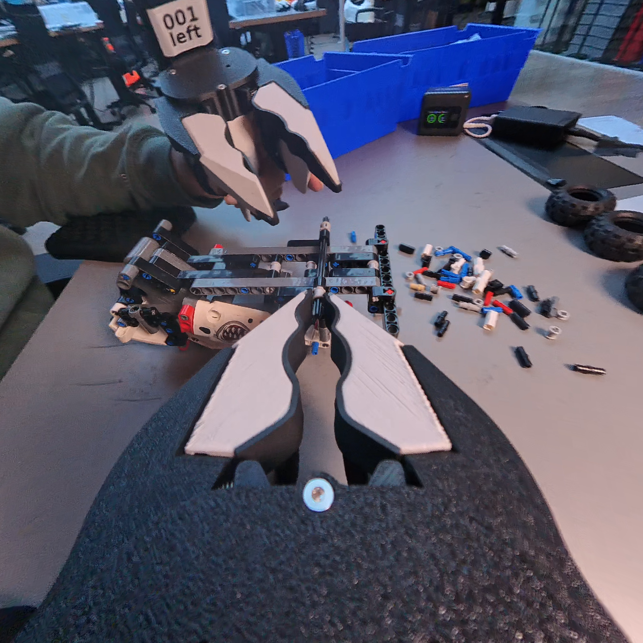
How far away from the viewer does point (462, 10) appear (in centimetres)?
238.8

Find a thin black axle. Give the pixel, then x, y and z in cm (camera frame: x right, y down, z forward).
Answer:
[323,257], at (0.1, -3.8, 16.1)

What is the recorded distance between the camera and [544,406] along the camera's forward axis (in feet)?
0.570

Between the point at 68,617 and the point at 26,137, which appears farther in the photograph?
the point at 26,137

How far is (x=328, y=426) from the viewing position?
178 millimetres

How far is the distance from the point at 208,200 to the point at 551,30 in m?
6.281

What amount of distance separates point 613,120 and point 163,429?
5.581 ft

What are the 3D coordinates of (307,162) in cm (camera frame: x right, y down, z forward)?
(-0.9, -10.5, 17.8)

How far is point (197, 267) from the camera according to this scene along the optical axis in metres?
0.185

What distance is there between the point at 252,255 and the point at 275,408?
0.131 meters

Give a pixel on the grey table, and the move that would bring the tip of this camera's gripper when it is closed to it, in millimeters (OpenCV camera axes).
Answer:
[536, 422], offset (134, 77, 15)

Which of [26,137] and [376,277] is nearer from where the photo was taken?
[376,277]

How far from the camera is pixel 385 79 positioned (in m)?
0.419

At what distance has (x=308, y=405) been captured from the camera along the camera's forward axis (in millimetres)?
188

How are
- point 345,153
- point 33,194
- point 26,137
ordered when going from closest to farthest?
point 26,137
point 33,194
point 345,153

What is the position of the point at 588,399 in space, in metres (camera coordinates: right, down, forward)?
(0.172, 0.050, 0.174)

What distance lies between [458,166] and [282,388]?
45.5 cm

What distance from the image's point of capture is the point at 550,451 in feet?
0.515

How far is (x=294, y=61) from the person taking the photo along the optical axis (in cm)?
50.6

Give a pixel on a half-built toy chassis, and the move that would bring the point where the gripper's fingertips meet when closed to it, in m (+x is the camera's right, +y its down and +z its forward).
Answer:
(243, 275), offset (-0.049, -0.015, 0.018)
